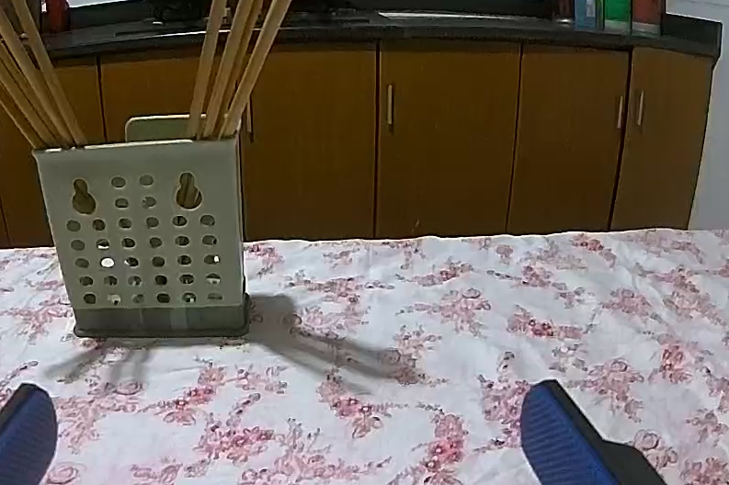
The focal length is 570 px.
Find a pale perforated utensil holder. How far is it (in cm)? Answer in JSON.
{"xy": [147, 212], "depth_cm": 35.7}
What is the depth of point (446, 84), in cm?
149.1
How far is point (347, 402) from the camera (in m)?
0.329
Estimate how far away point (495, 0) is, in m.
1.899
